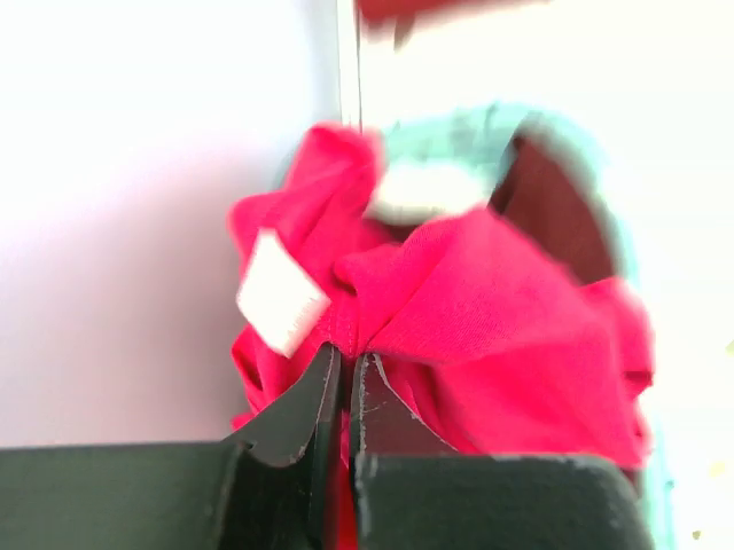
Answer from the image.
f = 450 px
The picture puts the spot at pixel (242, 120) at a depth of thirty-two centimetres.
Measured from the camera, the spot at pixel (328, 331) is fourteen centimetres away.
The distance separating the spot at pixel (693, 123) and the spot at pixel (666, 297) is roughly thirteen centimetres.
